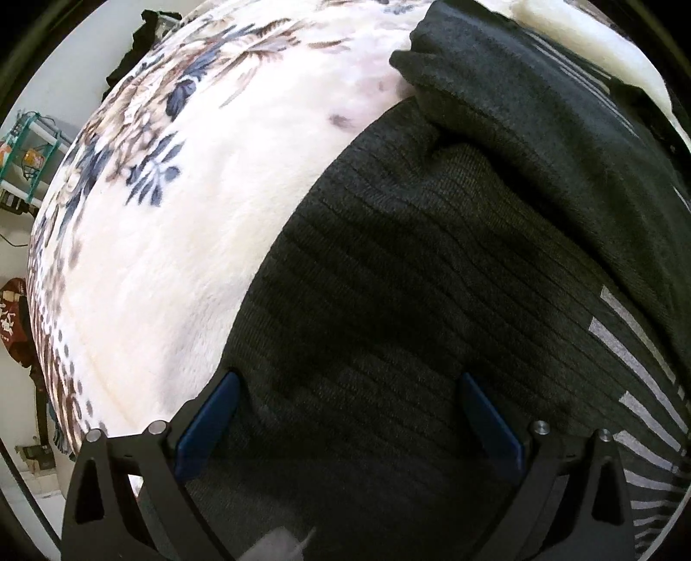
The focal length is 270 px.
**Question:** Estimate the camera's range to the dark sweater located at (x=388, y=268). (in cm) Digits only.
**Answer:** 9.8

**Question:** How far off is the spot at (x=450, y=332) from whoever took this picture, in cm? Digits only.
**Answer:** 9.4

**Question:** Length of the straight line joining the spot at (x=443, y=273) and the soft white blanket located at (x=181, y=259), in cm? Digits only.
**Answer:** 12.5

